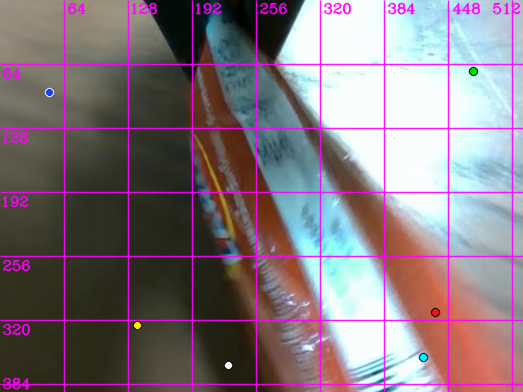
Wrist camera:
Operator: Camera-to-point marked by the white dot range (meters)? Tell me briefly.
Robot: Looks like 0.097 m.
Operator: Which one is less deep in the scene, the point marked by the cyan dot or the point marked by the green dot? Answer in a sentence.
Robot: The point marked by the cyan dot is closest.
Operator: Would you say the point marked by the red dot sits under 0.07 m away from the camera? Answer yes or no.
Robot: no
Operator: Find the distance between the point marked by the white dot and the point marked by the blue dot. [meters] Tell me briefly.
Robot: Approximately 0.086 m.
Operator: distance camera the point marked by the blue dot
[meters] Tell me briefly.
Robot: About 0.116 m.
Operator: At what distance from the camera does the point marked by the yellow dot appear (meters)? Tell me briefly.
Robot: Roughly 0.099 m from the viewpoint.
